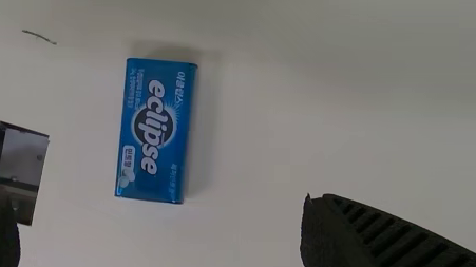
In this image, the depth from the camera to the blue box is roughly 221 millimeters.
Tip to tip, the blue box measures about 75 millimeters.
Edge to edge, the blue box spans 36 millimeters.
